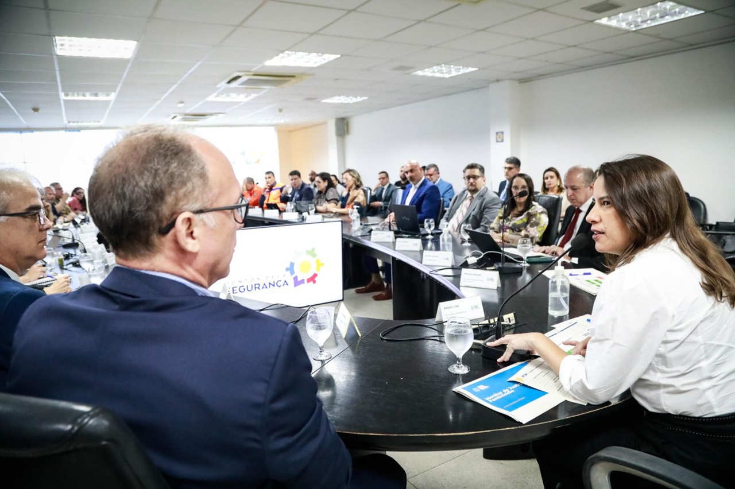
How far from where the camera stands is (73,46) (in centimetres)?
429

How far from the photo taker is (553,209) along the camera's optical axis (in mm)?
3740

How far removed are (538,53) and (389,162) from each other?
5461mm

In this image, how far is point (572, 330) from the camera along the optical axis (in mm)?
1443

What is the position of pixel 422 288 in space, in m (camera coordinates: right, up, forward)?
(0.40, -0.32, 3.30)

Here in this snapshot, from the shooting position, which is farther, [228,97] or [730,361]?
[228,97]

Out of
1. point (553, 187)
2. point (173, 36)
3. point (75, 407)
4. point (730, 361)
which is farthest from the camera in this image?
point (553, 187)

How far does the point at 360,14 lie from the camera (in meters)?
3.76

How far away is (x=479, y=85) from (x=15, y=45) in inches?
249

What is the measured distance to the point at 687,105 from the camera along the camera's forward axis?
5492mm

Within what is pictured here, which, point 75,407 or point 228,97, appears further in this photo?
point 228,97

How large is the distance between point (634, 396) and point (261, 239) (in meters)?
1.24

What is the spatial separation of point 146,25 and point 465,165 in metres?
6.12

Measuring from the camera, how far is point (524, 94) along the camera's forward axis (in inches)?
291

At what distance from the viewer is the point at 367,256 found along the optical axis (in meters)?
5.08

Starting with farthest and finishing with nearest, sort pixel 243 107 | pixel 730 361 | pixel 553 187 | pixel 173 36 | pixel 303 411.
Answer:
pixel 243 107, pixel 553 187, pixel 173 36, pixel 730 361, pixel 303 411

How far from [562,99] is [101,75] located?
6.36 meters

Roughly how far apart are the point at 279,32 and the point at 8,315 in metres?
3.67

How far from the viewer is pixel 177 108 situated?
8.43 meters

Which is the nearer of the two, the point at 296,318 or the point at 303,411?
the point at 303,411

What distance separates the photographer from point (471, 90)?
8109 millimetres

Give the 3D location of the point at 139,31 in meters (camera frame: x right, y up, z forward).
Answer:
(-1.96, 1.84, 3.86)

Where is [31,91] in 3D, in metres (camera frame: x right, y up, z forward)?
(-4.57, 2.08, 6.09)
